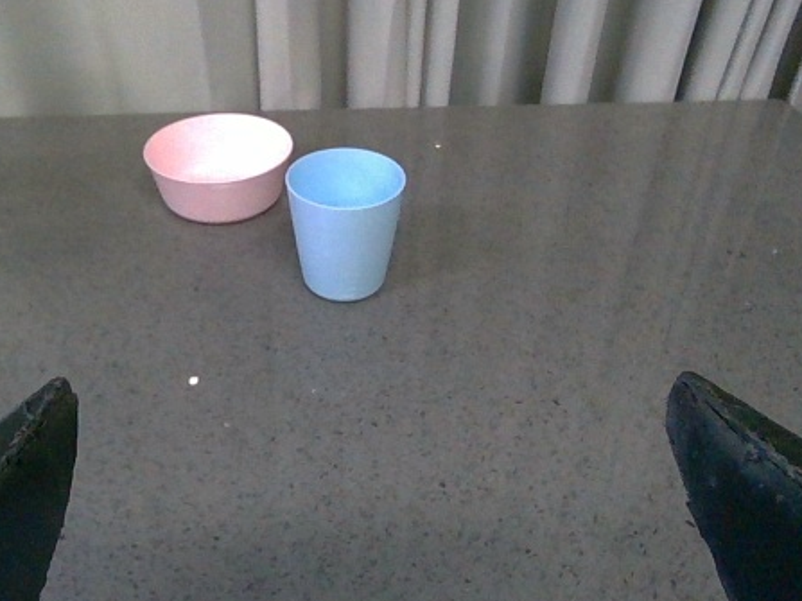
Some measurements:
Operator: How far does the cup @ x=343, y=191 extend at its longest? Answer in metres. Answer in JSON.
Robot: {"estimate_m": 0.105}
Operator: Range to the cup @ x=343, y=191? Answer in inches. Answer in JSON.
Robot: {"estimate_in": 19.7}
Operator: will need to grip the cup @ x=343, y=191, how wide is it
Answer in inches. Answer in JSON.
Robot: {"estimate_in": 2.6}
